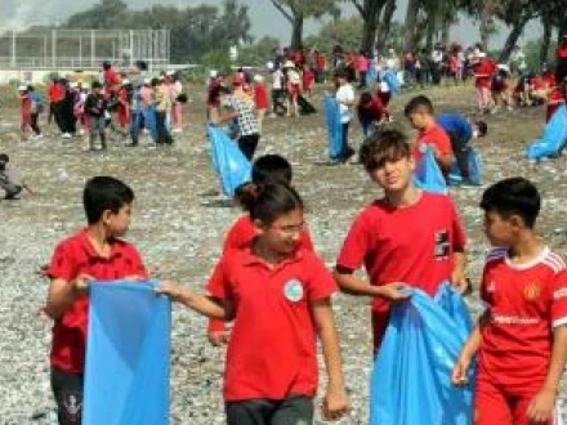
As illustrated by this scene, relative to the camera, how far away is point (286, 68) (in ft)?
130

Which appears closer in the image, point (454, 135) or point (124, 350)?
point (124, 350)

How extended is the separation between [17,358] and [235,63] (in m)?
65.6

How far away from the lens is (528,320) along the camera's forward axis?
601 cm

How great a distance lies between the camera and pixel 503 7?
59351 mm

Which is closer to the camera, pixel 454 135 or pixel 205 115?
pixel 454 135

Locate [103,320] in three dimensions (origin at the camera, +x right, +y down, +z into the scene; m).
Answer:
(-0.73, 0.44, 6.37)

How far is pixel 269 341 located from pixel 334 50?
164ft

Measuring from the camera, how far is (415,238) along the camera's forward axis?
6700mm

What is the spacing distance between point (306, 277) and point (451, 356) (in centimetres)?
71

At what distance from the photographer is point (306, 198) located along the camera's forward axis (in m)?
22.4

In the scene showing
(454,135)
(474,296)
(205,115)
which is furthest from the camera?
(205,115)

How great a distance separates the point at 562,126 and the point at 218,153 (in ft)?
19.7

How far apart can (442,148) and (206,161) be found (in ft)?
56.1

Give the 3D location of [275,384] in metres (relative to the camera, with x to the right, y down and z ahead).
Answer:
(-0.03, 0.66, 6.04)

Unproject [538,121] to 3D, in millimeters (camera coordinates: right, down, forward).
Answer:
(4959, -1769, 30197)

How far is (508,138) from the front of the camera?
28.6 meters

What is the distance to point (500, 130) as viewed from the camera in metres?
29.8

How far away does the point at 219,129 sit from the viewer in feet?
71.6

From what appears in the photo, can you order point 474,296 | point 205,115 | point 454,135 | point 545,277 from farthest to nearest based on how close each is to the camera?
point 205,115
point 454,135
point 474,296
point 545,277

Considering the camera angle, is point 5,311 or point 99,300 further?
point 5,311

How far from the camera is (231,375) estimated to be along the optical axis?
612 cm

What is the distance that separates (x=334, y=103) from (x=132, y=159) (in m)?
5.73
